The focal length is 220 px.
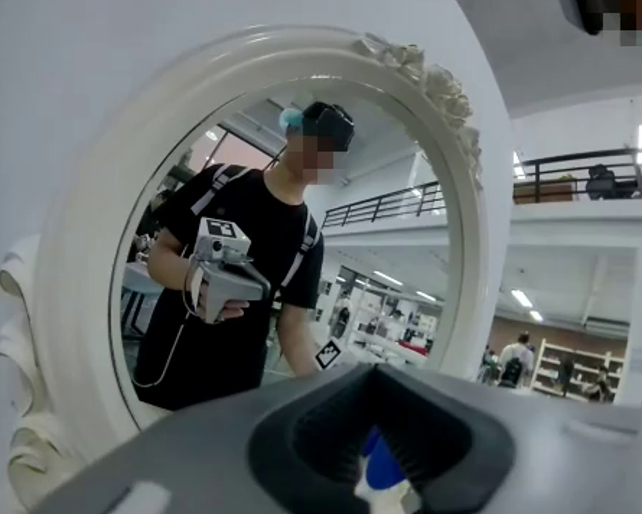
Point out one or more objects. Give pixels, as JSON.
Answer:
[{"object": "mirror", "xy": [263, 249]}]

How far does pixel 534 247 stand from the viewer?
69.81 inches

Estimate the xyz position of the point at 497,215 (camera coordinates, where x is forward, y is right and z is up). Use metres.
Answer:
(0.436, 0.443, 0.108)

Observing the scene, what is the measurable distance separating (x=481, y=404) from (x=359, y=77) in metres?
0.299

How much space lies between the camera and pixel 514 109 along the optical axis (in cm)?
221.8

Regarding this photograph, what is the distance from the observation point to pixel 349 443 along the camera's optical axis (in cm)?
8.4

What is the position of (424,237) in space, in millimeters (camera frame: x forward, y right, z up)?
(3043, 1568, 302)

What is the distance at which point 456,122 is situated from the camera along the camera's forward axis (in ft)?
0.818

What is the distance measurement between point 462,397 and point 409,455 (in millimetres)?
43

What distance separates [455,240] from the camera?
0.344 meters

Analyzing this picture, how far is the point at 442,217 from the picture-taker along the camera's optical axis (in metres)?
2.820

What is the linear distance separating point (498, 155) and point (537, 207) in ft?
7.357

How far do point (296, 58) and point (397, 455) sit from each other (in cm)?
29.3

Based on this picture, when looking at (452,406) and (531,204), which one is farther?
(531,204)

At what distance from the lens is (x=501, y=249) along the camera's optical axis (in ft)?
1.532

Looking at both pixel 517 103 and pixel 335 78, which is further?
pixel 517 103

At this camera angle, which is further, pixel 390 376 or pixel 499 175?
pixel 499 175

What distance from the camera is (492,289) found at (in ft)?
1.444
